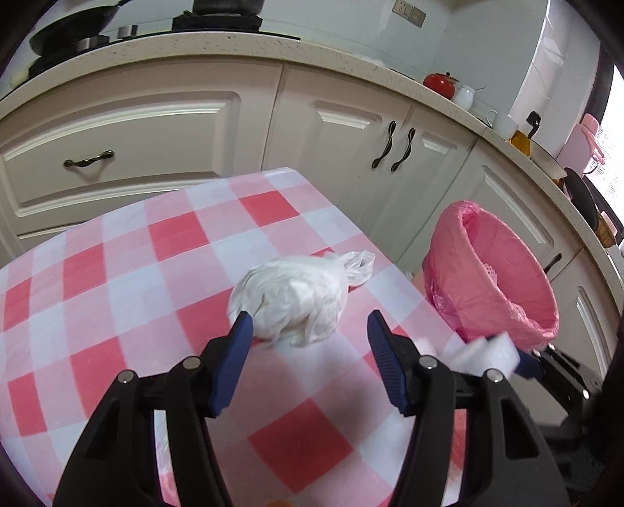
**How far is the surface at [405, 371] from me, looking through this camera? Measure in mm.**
74 millimetres

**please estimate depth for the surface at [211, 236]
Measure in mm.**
231 millimetres

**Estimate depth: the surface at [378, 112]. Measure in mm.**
426 millimetres

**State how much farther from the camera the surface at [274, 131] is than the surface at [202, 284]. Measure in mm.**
211 millimetres

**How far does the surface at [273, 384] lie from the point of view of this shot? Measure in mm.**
157 millimetres

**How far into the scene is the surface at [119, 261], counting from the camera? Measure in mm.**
179 millimetres

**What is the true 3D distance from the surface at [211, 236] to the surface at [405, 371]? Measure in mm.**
216 millimetres

